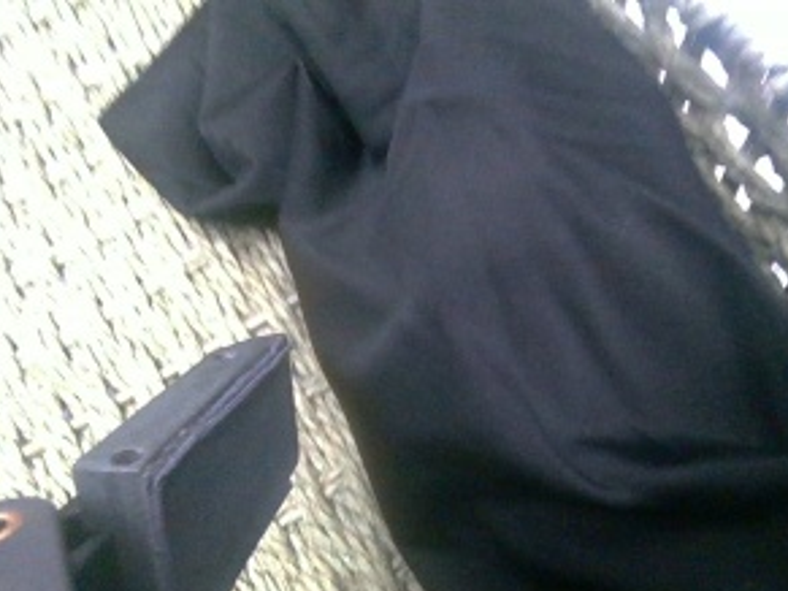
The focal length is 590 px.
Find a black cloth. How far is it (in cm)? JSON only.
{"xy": [561, 342], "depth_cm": 11.3}
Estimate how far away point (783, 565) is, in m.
0.095
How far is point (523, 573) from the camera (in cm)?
11.1
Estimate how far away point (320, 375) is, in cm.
15.0
